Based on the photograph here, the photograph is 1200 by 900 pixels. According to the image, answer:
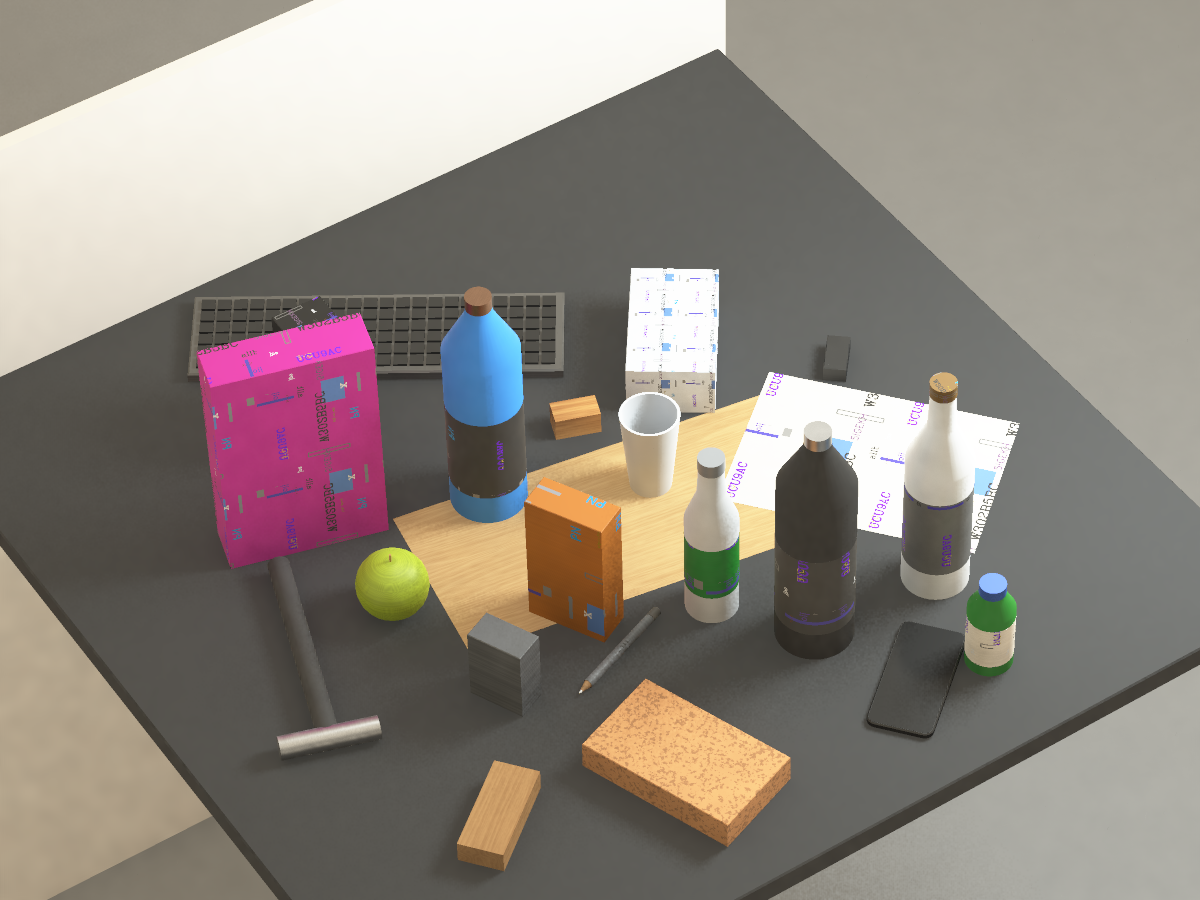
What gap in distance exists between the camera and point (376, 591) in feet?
16.341

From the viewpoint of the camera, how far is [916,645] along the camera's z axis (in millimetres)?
4978

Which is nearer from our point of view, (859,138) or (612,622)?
(612,622)

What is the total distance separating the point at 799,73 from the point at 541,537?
225.6 cm

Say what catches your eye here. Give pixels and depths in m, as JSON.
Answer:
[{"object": "bottle", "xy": [815, 548], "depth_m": 4.850}]

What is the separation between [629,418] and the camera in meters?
5.119

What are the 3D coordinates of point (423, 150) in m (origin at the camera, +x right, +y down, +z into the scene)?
(-0.211, -0.359, 5.486)

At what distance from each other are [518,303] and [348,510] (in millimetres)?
403

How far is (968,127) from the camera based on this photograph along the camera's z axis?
6.960 meters

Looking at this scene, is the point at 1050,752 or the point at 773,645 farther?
the point at 1050,752

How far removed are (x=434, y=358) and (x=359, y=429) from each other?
311 millimetres

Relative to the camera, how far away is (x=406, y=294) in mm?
5388

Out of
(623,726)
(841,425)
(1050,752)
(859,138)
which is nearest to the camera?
(623,726)

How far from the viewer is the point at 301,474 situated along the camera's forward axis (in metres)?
5.019

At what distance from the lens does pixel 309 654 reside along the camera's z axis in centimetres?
496.5

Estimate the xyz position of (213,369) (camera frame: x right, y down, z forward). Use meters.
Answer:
(-0.414, -0.086, 4.901)

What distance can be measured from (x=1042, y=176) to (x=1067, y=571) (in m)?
1.906

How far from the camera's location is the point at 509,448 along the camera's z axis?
16.589 ft
